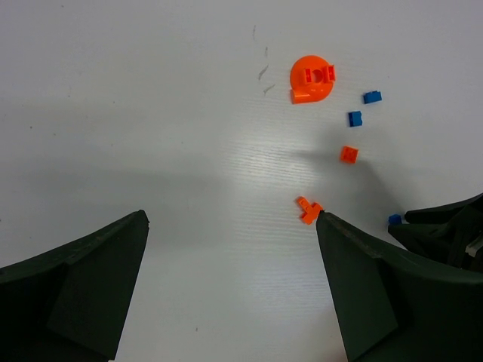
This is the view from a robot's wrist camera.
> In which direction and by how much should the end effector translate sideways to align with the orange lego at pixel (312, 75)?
78 millimetres to the right
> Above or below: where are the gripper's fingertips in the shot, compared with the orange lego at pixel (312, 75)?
Below
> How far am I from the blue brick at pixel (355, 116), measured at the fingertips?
Roughly 221 millimetres
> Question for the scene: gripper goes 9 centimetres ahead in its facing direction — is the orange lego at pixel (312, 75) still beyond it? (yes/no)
Yes
